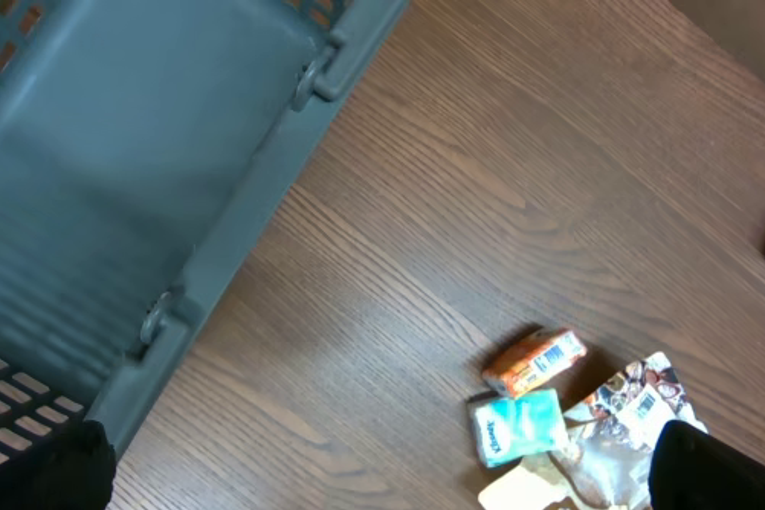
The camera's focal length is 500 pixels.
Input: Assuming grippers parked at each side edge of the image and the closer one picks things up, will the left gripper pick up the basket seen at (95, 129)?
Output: yes
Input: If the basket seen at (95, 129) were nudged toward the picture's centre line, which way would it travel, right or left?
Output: right
